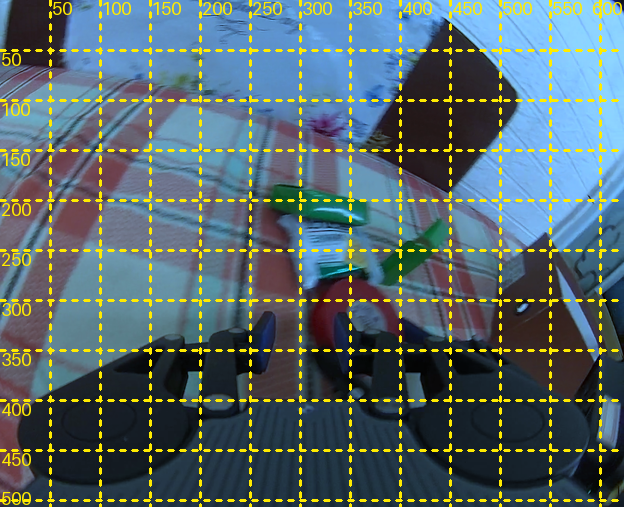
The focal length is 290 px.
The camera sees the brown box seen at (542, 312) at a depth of 8.6 inches.
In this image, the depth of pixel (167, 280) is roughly 6.3 inches.
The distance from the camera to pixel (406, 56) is 11.5 inches.
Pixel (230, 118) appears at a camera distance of 11.5 inches.
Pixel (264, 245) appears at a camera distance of 8.3 inches.
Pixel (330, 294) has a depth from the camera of 7.4 inches.
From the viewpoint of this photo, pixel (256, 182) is 9.7 inches away.
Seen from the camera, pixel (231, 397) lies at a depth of 2.4 inches.
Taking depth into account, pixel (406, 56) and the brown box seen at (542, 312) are 13.5 inches apart.
